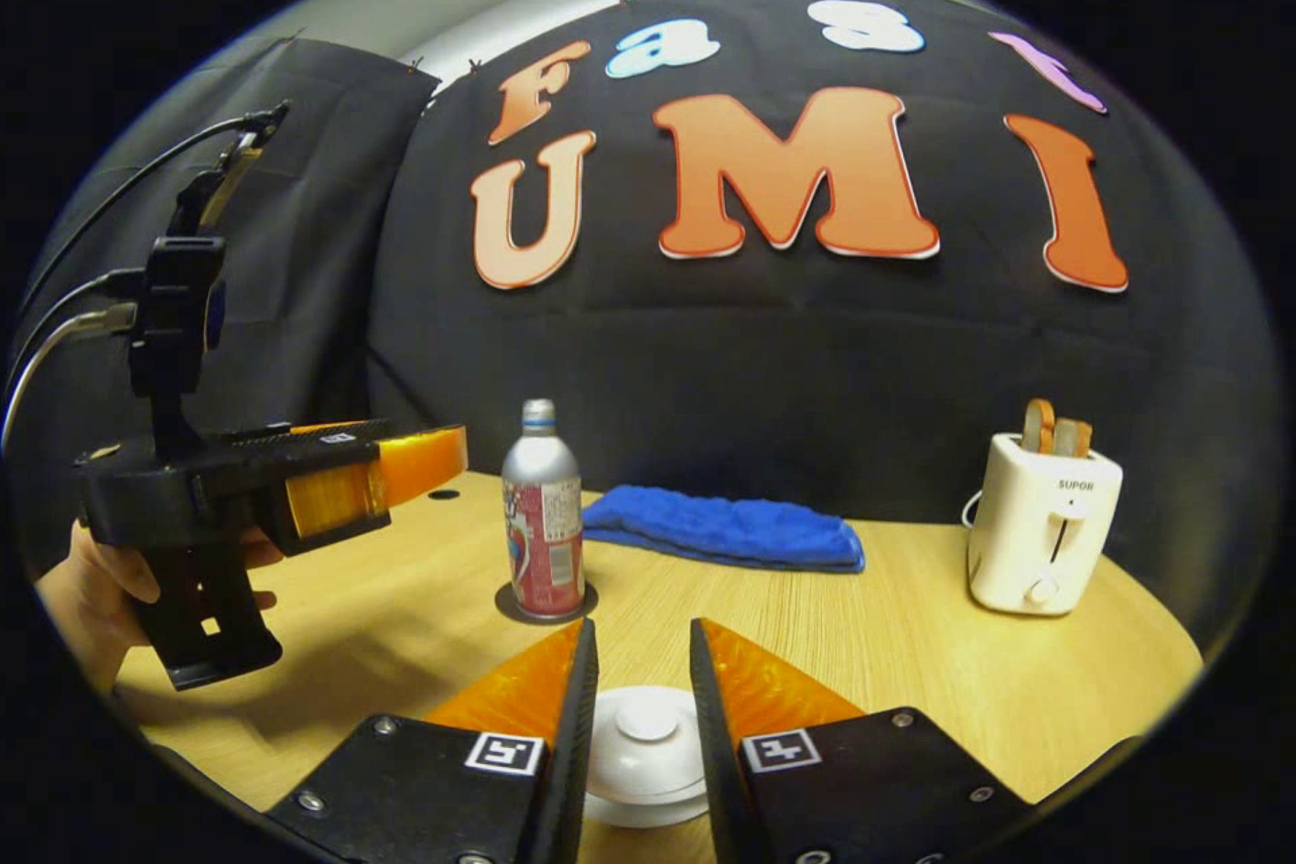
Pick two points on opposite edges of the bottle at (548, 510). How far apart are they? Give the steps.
True span: about 5.8 cm
Opposite edges: (505, 512), (580, 509)
Apparent span = sqrt((580 - 505)^2 + (512 - 509)^2) = 75 px
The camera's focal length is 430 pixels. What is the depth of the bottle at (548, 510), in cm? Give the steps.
Distance from the camera = focal length * true span / apparent span = 430 * 5.8 / 75 = 33.3 cm
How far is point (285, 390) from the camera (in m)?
0.674
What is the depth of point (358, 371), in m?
0.855
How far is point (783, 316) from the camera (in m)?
0.507
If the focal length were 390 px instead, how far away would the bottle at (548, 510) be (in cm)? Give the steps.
Distance from the camera = focal length * true span / apparent span = 390 * 5.8 / 75 = 30.2 cm
